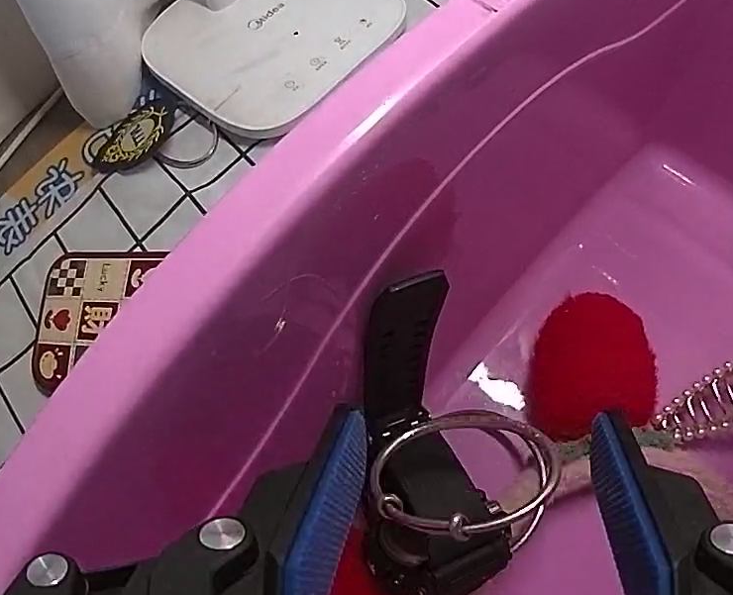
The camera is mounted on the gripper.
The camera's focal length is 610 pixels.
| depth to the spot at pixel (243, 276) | 10.1 centimetres |
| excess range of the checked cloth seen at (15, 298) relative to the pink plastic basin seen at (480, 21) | 19.8 centimetres |
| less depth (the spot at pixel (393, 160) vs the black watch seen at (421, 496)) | the spot at pixel (393, 160) |
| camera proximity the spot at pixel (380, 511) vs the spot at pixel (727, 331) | the spot at pixel (380, 511) |
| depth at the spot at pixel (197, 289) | 9.9 centimetres |
